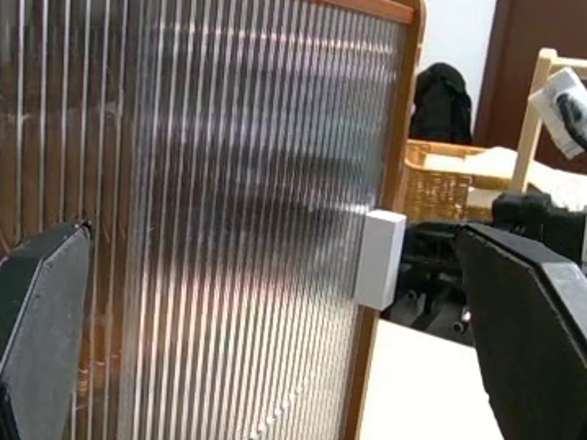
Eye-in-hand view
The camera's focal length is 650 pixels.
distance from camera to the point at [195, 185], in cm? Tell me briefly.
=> Depth: 26.6cm.
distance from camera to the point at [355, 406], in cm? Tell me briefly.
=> Depth: 46.4cm.
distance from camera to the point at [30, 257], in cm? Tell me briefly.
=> Depth: 8.5cm.
